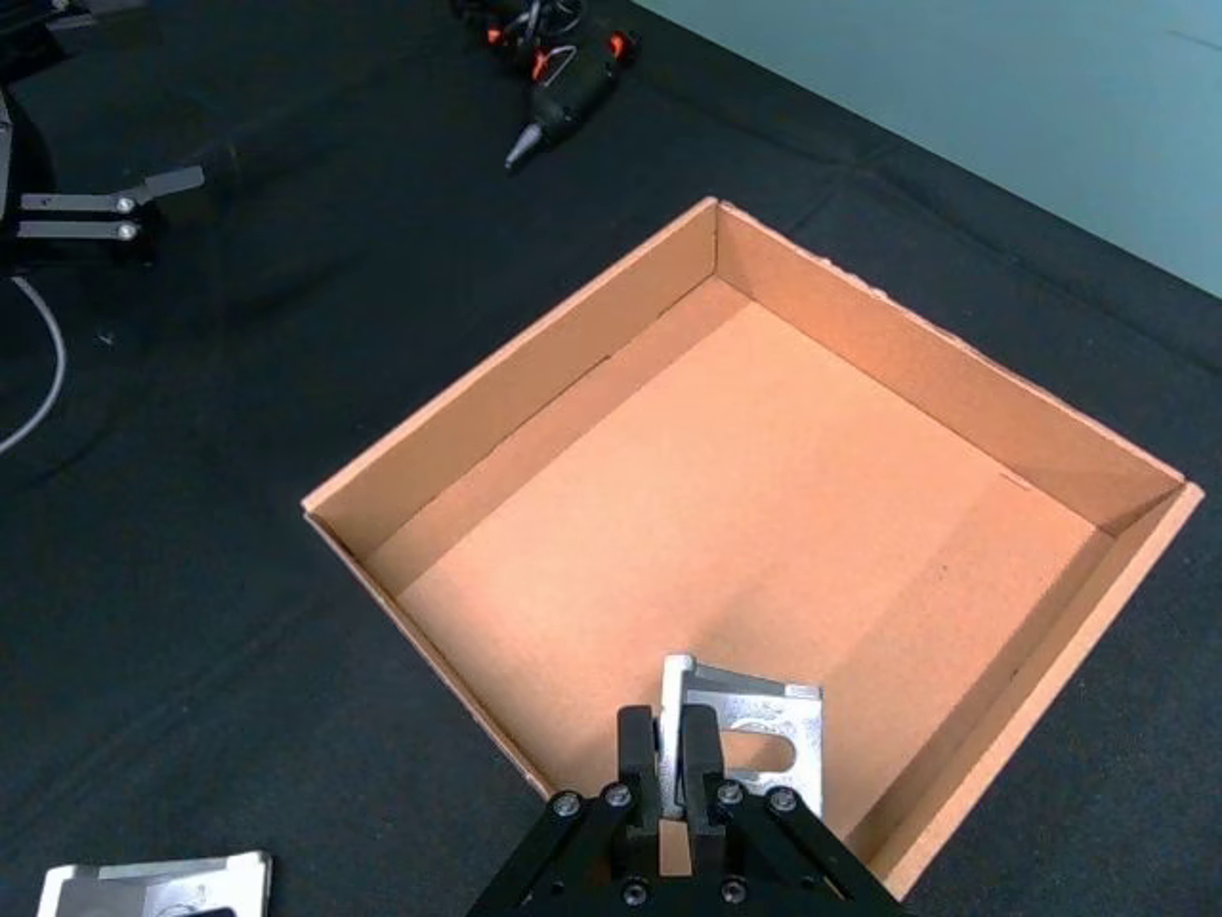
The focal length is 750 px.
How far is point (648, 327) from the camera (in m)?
0.323
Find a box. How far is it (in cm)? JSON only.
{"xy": [728, 459], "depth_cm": 28.7}
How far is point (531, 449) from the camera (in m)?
0.294
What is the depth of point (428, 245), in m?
0.363
